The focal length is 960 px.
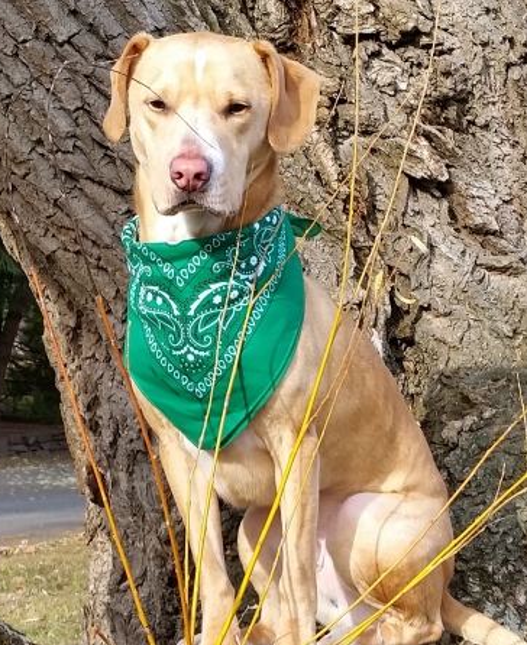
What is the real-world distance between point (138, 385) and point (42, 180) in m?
0.93

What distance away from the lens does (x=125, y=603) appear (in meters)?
3.40

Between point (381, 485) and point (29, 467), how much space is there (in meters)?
15.1

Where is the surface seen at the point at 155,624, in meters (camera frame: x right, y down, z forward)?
(-0.38, 1.05, 3.31)

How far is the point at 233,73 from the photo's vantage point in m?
2.41

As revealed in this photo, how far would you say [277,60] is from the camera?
250 cm

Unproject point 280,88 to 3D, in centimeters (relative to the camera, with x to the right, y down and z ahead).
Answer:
(4, -59, 247)

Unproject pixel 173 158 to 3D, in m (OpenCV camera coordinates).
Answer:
(-0.21, -0.38, 2.24)

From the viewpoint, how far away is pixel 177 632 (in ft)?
10.9

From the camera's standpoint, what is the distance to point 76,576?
26.0 ft

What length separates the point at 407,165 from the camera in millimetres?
3345

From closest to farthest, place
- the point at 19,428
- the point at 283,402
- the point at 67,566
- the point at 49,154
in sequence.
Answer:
1. the point at 283,402
2. the point at 49,154
3. the point at 67,566
4. the point at 19,428

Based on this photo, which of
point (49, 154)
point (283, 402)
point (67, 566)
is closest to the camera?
point (283, 402)

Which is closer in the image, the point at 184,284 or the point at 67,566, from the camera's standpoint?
the point at 184,284

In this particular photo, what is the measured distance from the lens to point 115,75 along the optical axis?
8.27 ft

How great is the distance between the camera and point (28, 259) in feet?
10.2

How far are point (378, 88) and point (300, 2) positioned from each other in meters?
0.44

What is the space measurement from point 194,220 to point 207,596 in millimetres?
989

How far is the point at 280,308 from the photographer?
2411mm

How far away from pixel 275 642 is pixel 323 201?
1598 millimetres

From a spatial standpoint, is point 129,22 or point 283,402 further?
point 129,22

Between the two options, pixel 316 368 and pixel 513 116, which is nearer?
pixel 316 368

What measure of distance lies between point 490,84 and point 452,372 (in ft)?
3.39
